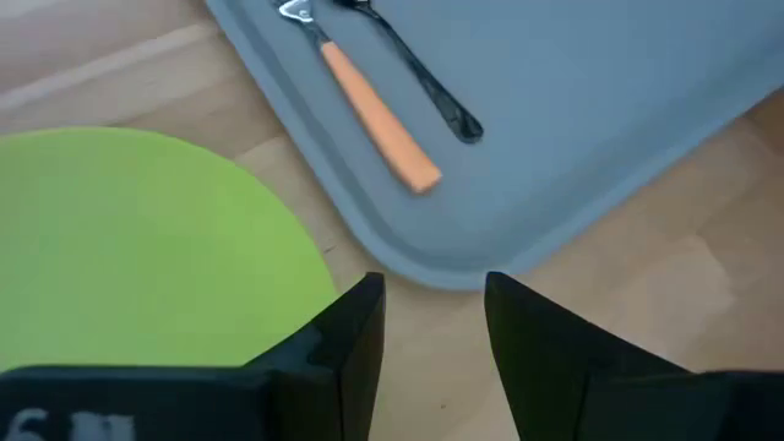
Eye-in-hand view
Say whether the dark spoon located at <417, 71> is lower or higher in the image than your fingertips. Higher.
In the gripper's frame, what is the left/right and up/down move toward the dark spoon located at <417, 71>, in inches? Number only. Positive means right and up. [0.1, 2.4]
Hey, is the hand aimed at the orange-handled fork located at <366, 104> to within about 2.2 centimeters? No.
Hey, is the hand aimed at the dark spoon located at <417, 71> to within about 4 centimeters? No.
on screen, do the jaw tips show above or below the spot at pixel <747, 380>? Above.
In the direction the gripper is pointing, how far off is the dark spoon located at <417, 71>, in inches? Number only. 7.3
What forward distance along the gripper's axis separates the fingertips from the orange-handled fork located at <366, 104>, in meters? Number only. 0.154
